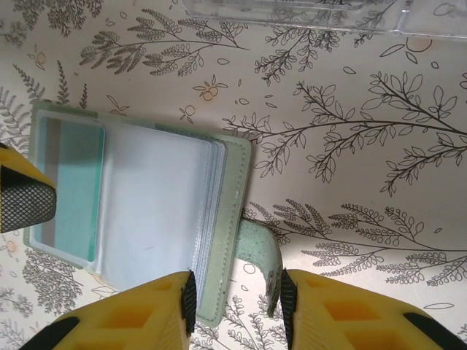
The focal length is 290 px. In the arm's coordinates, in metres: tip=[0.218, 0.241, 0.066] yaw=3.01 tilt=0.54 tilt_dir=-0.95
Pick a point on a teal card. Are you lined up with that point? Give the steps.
Teal card: pixel (69, 191)
Going straight down, the gripper lands at: (276, 241)
Error right in the image ≈ -0.133 m
Error up in the image ≈ 0.022 m
Image right, in the arm's axes = (cos(yaw), sin(yaw)) = (cos(3.01), sin(3.01)) = (-0.991, 0.131)
Image up, in the arm's axes = (-sin(yaw), cos(yaw)) = (-0.131, -0.991)
Move = error right × image right + error up × image up = -0.133 × (-0.991, 0.131) + 0.022 × (-0.131, -0.991) = (0.129, -0.039) m
New position = tip + move = (0.218, 0.241) + (0.129, -0.039) = (0.347, 0.202) m
Length of the move = √(0.129² + (-0.039)²) = 0.135 m
Lined up (within 0.02 m)? 0.135 ≥ 0.02, so no
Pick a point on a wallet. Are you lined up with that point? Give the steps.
Wallet: pixel (157, 197)
Going straight down, the gripper lands at: (276, 241)
Error right in the image ≈ -0.066 m
Error up in the image ≈ 0.020 m
Image right, in the arm's axes = (cos(yaw), sin(yaw)) = (cos(3.01), sin(3.01)) = (-0.991, 0.131)
Image up, in the arm's axes = (-sin(yaw), cos(yaw)) = (-0.131, -0.991)
Move = error right × image right + error up × image up = -0.066 × (-0.991, 0.131) + 0.020 × (-0.131, -0.991) = (0.063, -0.028) m
New position = tip + move = (0.218, 0.241) + (0.063, -0.028) = (0.281, 0.213) m
Length of the move = √(0.063² + (-0.028)²) = 0.069 m
Lined up (within 0.02 m)? 0.069 ≥ 0.02, so no
